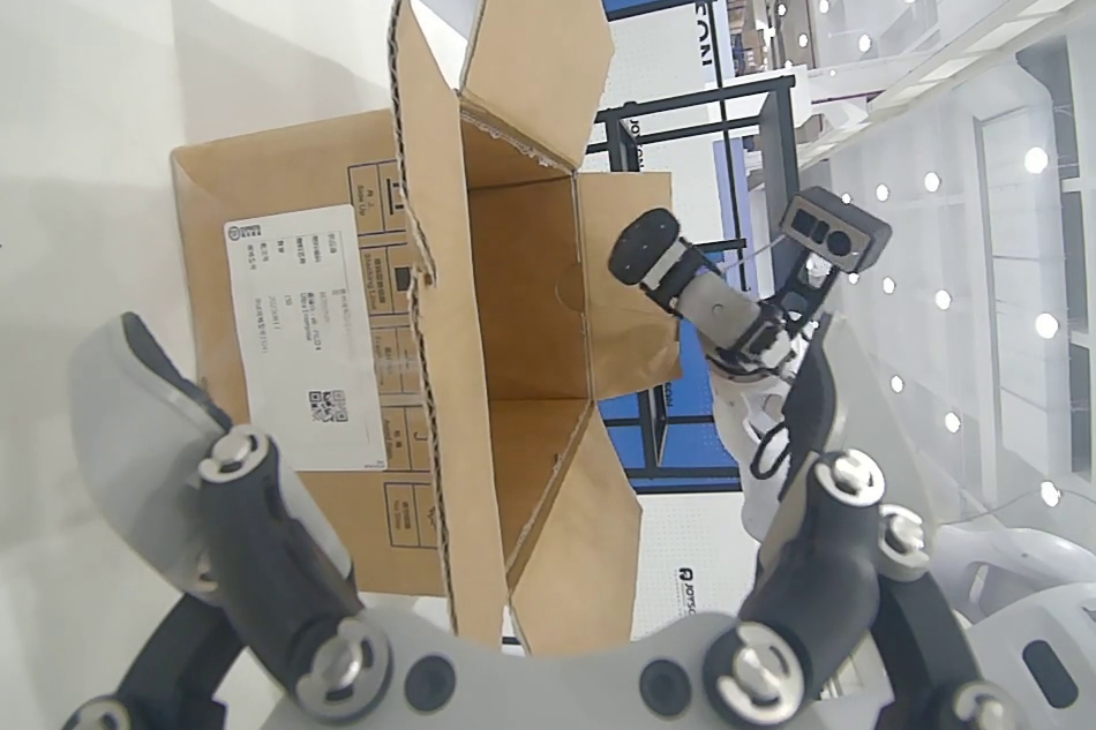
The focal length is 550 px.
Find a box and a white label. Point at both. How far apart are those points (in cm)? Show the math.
Box: at (358, 262), depth ≈ 25.5 cm
White label: at (291, 266), depth ≈ 26.4 cm
Difference across the image ≈ 3.6 cm
Depth difference = 26.4 - 25.5 = 0.9 cm
Total distance = √(difference across the image² + depth difference²) = √(3.6² + 0.9²) = 3.7 cm
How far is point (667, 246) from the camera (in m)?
0.39
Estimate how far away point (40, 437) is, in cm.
21.4
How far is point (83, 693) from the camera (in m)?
0.21
